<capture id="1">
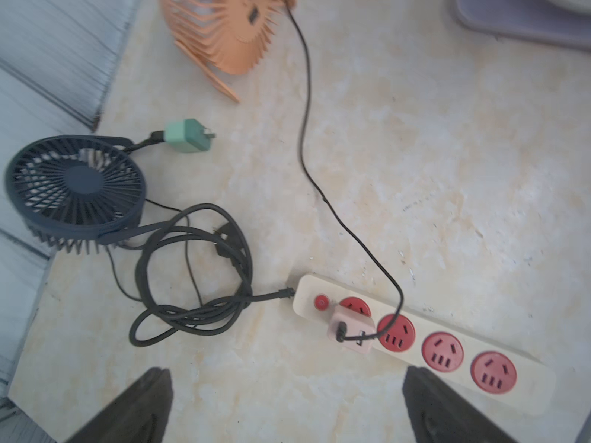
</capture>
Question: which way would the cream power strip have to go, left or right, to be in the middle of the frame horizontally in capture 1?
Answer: left

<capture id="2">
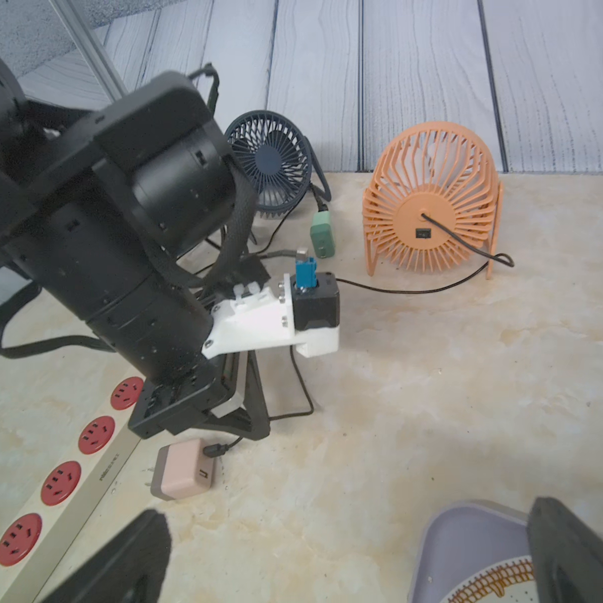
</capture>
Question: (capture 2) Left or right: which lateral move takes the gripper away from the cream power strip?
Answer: right

